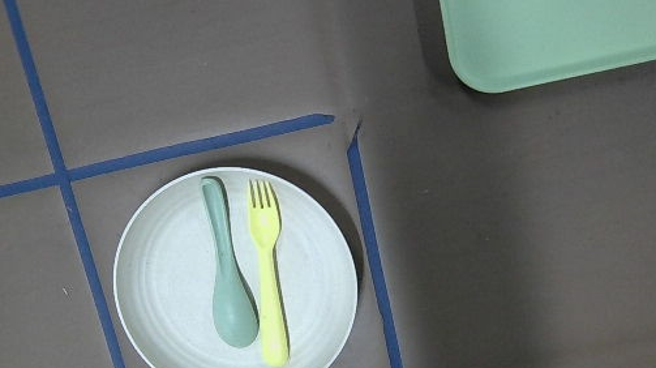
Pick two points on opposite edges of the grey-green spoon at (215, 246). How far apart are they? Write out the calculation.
Real span ≈ 14.2 cm
Edge pixels: (200, 186), (242, 346)
Apparent span = √((242 − 200)² + (346 − 186)²) = 165 px
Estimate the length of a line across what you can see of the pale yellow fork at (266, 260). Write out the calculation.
Real span ≈ 15.6 cm
Edge pixels: (261, 182), (274, 366)
Apparent span = √((274 − 261)² + (366 − 182)²) = 184 px
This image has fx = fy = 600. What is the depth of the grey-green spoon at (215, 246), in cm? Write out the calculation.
Depth = focal length × real span ÷ apparent span = 600 × 14.2 ÷ 165 = 51.6 cm
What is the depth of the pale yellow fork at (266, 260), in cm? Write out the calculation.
Depth = focal length × real span ÷ apparent span = 600 × 15.6 ÷ 184 = 50.9 cm
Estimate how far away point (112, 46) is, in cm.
48.1
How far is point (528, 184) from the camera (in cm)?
48.3
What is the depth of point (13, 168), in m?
0.507
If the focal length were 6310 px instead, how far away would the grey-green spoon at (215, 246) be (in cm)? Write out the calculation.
Depth = focal length × real span ÷ apparent span = 6310 × 14.2 ÷ 165 = 543.0 cm
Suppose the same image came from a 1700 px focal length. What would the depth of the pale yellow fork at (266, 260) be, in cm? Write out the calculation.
Depth = focal length × real span ÷ apparent span = 1700 × 15.6 ÷ 184 = 144.1 cm
